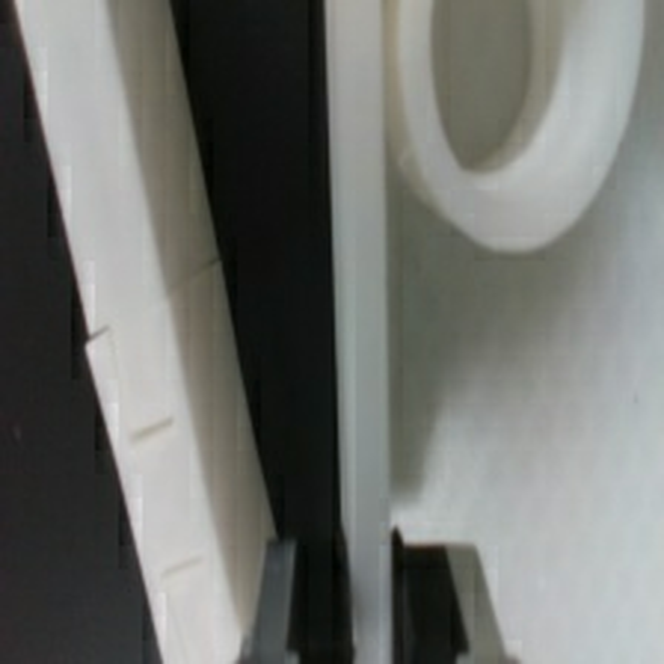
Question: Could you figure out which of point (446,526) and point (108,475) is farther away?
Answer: point (108,475)

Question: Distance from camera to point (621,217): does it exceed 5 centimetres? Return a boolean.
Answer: true

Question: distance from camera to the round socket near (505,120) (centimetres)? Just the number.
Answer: 9.0

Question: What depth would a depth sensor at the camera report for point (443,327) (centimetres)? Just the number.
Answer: 9.7

